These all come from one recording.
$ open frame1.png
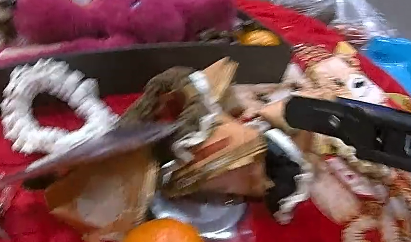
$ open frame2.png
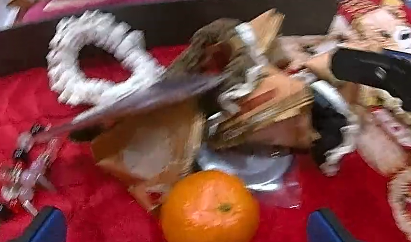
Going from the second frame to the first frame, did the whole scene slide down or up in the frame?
down
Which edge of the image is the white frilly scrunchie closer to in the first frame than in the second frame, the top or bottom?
bottom
